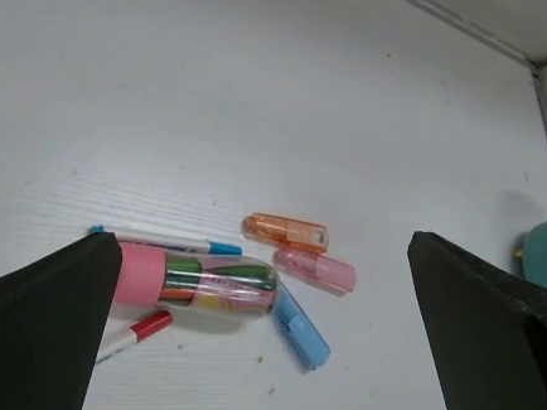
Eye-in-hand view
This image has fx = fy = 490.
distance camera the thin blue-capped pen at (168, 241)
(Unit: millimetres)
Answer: 388 millimeters
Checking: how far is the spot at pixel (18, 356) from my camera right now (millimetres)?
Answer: 97 millimeters
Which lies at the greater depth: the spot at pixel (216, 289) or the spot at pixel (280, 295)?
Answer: the spot at pixel (280, 295)
